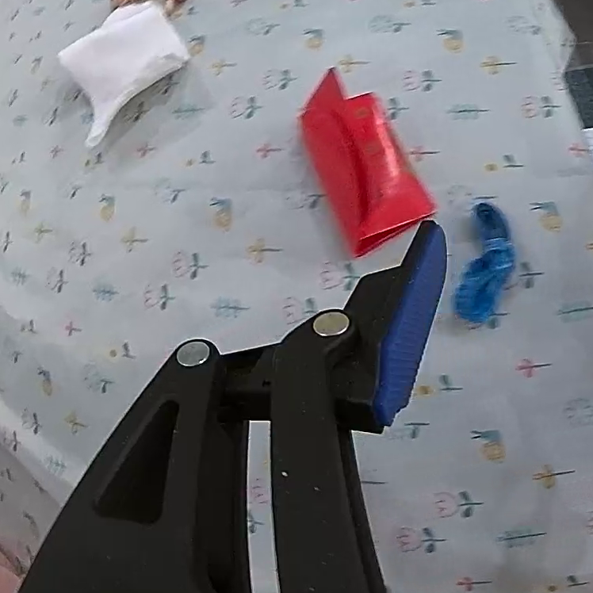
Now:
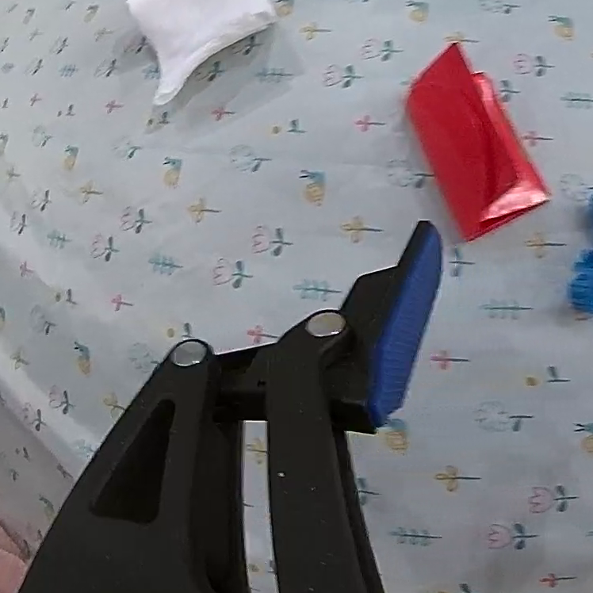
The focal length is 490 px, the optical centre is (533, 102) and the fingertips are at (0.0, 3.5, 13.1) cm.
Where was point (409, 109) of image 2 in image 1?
[303, 134]
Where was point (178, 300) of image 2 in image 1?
[118, 323]
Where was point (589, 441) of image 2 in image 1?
[487, 449]
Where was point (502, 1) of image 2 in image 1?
[393, 20]
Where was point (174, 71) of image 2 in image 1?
[103, 115]
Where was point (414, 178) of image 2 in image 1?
[309, 199]
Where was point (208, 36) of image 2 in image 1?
[131, 79]
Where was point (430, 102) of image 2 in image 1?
[318, 126]
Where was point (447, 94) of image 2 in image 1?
[326, 118]
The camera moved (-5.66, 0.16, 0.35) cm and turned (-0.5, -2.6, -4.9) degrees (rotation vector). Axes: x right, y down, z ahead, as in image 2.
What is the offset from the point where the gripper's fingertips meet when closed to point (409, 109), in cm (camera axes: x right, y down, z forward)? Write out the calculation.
Match in image 1: (303, 134)
Lens distortion: too large to triangulate
Estimated depth ~ 27.4 cm
Right of the camera ~ -7.1 cm
Down from the camera ~ 0.4 cm
From the fingertips = (right, down, depth) - fingertips = (-7.1, 0.4, 27.4) - (0.0, 3.5, 13.1) = (-7.1, -3.1, 14.3) cm
Between the fingers? no
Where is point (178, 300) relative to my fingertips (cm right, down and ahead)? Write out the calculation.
Match in image 1: (118, 323)
Lens distortion: too large to triangulate
Estimated depth ~ 19.8 cm
Right of the camera ~ -19.3 cm
Down from the camera ~ 10.8 cm
From the fingertips = (right, down, depth) - fingertips = (-19.3, 10.8, 19.8) - (0.0, 3.5, 13.1) = (-19.3, 7.3, 6.7) cm
Between the fingers? no
